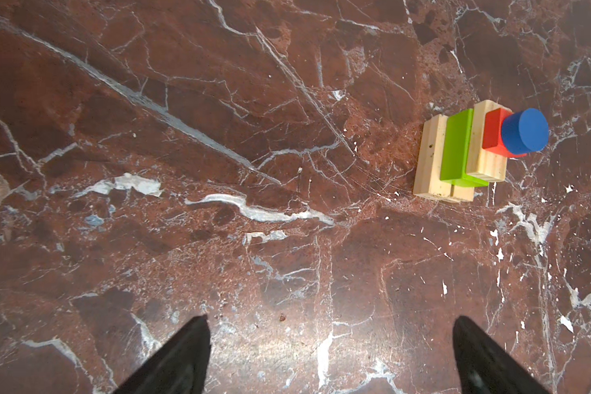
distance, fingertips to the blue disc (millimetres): 195
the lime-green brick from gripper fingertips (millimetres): 219
